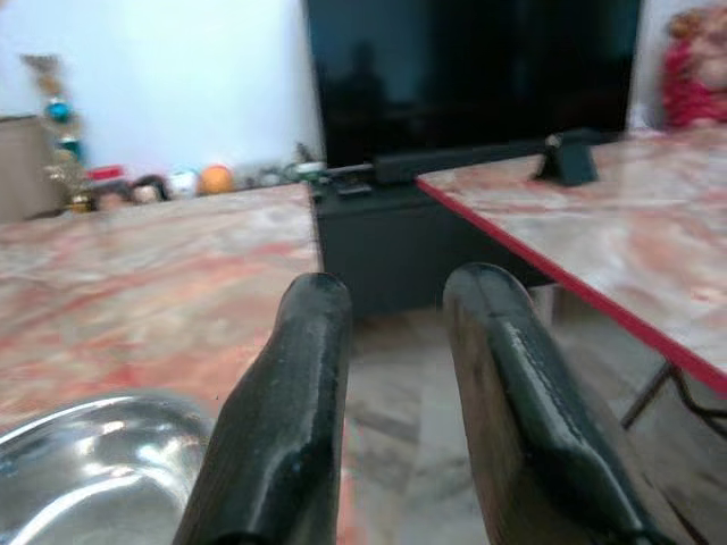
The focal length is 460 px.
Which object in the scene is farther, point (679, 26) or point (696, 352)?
point (679, 26)

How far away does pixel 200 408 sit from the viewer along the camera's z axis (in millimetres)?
237

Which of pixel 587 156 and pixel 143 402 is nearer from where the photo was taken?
pixel 143 402

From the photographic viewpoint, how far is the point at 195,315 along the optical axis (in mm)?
439

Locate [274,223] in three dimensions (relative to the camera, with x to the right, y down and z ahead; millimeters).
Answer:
(-140, -77, 689)

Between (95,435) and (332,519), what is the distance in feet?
0.772

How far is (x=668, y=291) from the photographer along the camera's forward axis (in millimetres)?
391

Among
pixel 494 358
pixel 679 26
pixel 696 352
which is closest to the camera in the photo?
pixel 494 358

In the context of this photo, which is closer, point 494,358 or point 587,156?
point 494,358

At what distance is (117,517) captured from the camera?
226mm

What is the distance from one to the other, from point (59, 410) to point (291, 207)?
1.793 ft

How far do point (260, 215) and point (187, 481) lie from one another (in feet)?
1.826

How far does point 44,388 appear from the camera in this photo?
354mm

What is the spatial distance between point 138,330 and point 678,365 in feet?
1.462

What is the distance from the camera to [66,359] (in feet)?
1.282

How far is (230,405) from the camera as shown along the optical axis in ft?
0.211

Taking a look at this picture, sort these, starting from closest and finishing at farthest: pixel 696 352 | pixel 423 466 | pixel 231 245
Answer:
pixel 696 352 → pixel 231 245 → pixel 423 466

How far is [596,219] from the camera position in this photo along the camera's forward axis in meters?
0.561

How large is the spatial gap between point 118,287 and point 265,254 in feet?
0.554

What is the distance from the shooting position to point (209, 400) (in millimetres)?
320

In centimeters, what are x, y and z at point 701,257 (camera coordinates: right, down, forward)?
(32.2, -1.7, 44.0)

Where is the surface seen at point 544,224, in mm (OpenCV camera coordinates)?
(218, -62, 565)

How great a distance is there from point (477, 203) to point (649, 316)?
34.8cm
